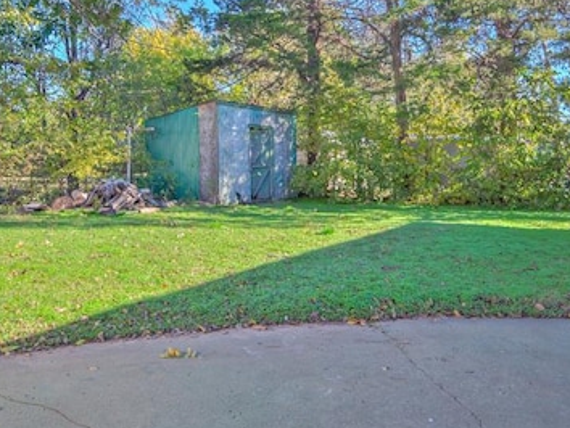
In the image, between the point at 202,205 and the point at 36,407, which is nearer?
the point at 36,407

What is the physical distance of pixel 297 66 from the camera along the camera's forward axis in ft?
53.3

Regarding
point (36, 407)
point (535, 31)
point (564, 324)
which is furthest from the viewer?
point (535, 31)

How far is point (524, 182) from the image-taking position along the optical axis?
1291 centimetres

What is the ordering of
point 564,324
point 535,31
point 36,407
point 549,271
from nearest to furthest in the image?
point 36,407, point 564,324, point 549,271, point 535,31

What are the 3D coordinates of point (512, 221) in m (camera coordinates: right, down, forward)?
(4.10, 0.11, 10.34)

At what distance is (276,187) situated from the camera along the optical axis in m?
16.3

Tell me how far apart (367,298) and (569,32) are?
1028 centimetres

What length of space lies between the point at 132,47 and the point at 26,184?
541 centimetres

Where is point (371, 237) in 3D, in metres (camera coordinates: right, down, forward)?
(1.23, 0.31, 8.20)

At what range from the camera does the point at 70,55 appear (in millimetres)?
15977

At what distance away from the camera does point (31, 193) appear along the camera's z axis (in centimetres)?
1290

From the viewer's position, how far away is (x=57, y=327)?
13.8ft

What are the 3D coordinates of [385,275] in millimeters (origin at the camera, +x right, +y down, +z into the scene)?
(982, 591, 5658)

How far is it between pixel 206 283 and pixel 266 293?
27.6 inches

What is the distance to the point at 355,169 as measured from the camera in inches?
586

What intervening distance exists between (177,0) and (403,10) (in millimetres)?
5650

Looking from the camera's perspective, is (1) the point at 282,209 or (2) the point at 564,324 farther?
(1) the point at 282,209

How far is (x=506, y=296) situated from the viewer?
491 cm

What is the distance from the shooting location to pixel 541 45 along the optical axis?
12898 mm

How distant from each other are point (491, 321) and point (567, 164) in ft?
31.1

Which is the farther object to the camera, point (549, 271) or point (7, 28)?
point (7, 28)

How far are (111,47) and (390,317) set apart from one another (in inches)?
525
